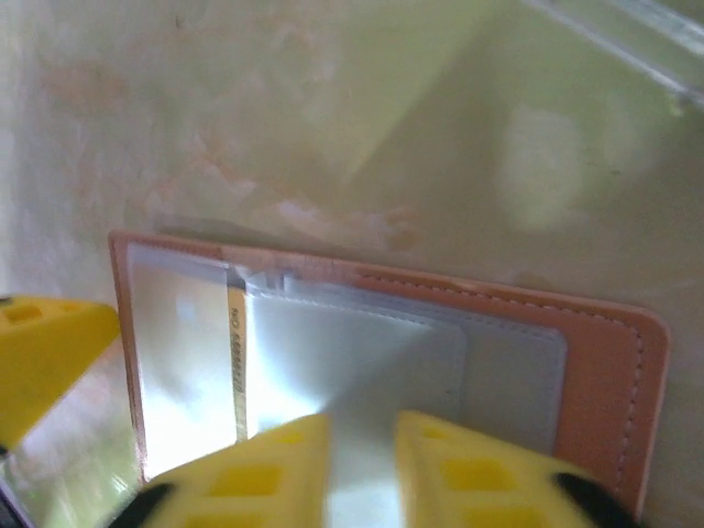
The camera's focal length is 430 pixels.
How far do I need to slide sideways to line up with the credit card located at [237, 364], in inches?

I'd say 1.4 in to the left.

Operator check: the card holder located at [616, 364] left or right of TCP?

Going by the photo, right.

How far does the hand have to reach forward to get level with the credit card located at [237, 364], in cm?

3.1 cm ahead.

